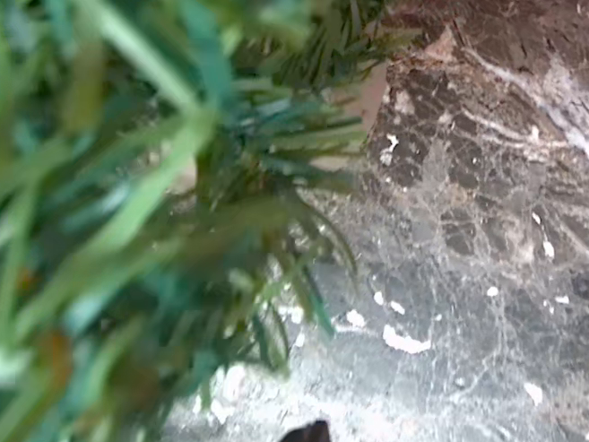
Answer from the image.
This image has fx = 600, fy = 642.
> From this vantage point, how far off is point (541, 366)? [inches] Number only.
9.5
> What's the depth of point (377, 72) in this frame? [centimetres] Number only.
26.7
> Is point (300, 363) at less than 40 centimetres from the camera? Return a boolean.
True
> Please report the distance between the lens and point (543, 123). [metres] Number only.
0.235
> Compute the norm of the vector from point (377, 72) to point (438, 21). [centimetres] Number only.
3.5
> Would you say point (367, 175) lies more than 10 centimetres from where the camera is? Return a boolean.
True
